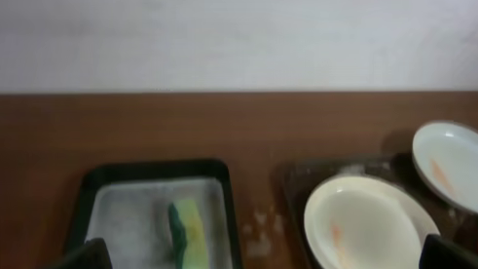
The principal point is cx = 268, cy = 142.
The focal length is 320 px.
Taking the point where the gripper's fingers meet when closed as the origin, give the x, y, z location of the sponge in cm along the camera axes, x right, y down, z forward.
Answer: (-9.3, 5.6, 26.4)
